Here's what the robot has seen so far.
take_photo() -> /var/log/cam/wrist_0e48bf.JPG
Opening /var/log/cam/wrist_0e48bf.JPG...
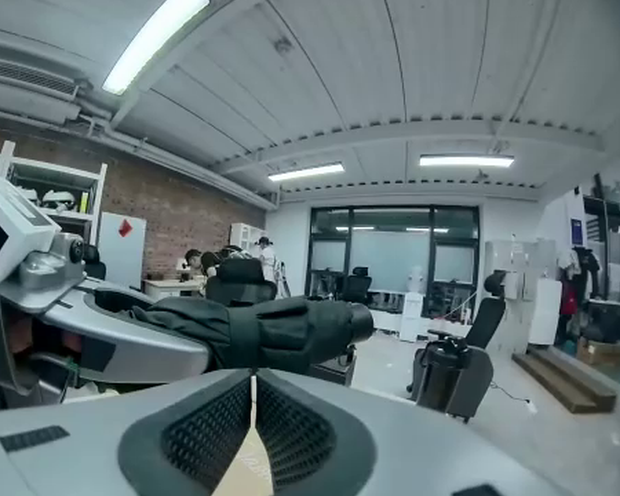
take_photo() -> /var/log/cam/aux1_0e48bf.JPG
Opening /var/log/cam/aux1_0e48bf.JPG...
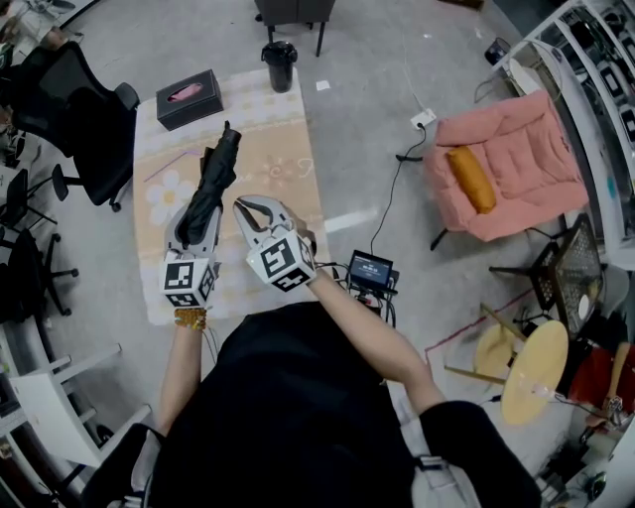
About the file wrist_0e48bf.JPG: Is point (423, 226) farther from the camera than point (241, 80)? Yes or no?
Yes
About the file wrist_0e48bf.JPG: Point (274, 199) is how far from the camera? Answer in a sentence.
That's 4.90 meters.
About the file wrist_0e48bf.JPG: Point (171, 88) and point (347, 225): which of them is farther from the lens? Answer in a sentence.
The farther one is point (347, 225).
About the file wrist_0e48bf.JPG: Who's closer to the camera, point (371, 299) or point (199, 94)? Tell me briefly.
Point (199, 94), it seems.
